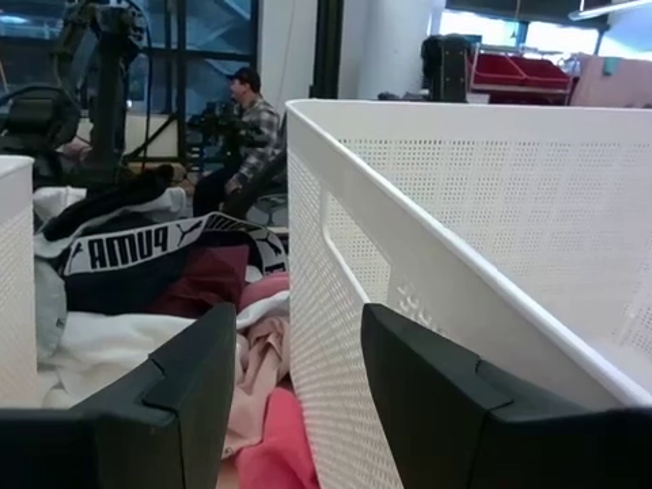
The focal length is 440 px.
How far are the pincers' tips from the dark black garment at [144, 189]? [centimeters] approximately 42 centimetres
What's the camera's distance to the maroon garment at [211, 284]? [centimeters] approximately 41 centimetres
How far to the side of the end effector does the maroon garment at [211, 284] lie? [centimeters] 6 centimetres to the left
